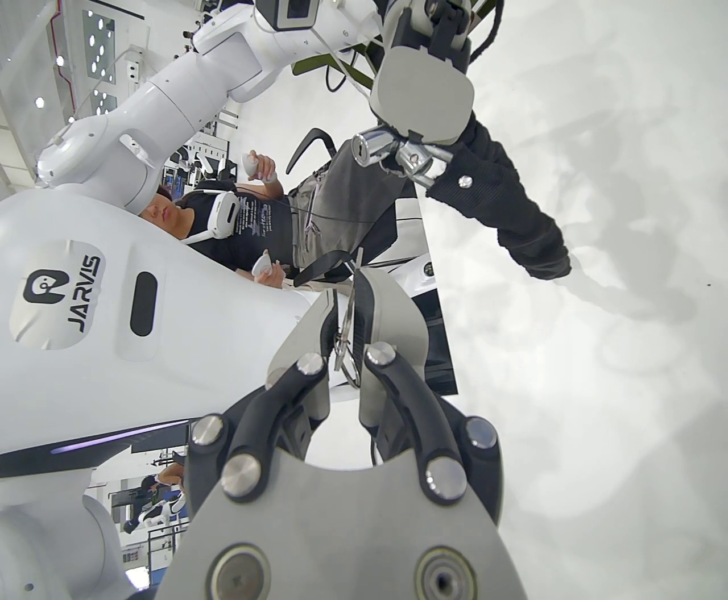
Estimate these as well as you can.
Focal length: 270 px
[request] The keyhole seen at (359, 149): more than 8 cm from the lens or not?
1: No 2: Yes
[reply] 2
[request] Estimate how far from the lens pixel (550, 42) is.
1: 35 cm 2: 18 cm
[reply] 1
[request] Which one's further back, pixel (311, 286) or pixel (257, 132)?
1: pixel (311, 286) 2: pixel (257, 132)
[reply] 2
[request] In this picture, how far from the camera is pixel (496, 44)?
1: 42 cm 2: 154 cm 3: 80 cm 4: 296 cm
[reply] 1
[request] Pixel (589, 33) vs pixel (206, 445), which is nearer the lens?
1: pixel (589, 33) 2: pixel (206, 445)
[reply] 2
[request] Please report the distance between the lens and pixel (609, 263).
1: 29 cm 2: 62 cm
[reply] 1
